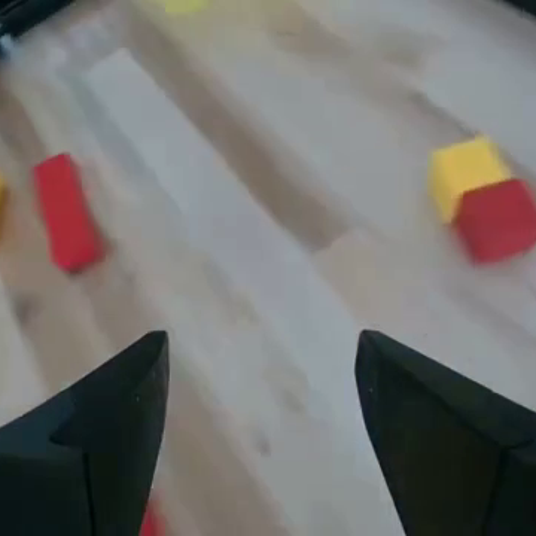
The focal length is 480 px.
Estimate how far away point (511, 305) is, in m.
0.250
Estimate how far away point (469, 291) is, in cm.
25.9
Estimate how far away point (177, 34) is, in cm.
42.5
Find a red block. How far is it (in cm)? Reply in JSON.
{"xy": [499, 222], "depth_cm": 24.3}
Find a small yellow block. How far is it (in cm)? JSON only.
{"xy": [469, 166], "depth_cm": 26.2}
